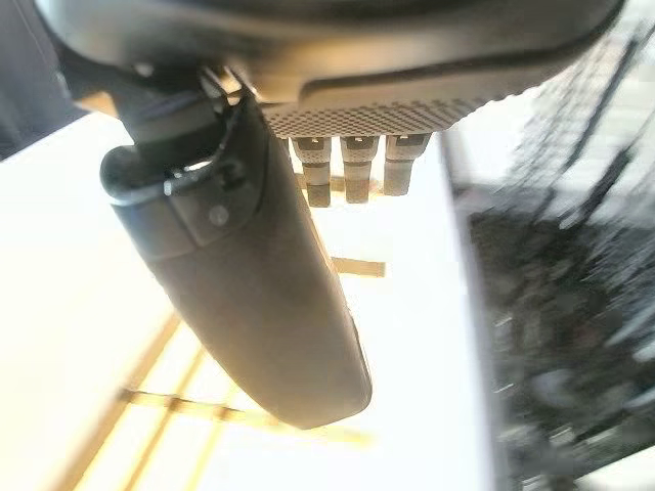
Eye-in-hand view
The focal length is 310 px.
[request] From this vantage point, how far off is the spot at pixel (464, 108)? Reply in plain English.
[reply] The camera sees the spot at pixel (464, 108) at a depth of 7.8 centimeters.
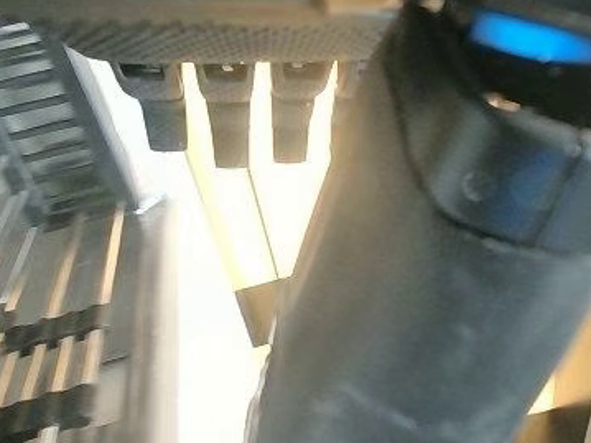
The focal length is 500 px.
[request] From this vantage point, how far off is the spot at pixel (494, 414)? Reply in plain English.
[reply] The camera sees the spot at pixel (494, 414) at a depth of 6.5 centimeters.
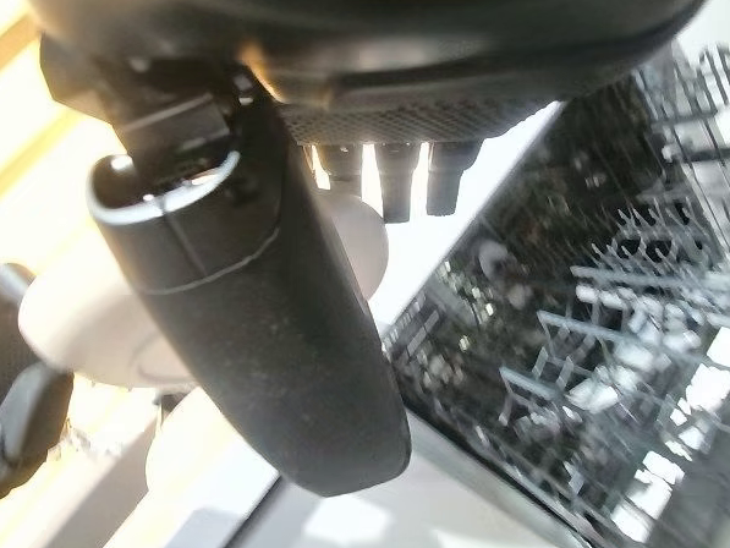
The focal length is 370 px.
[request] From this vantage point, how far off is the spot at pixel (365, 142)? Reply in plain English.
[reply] The camera sees the spot at pixel (365, 142) at a depth of 8.8 centimeters.
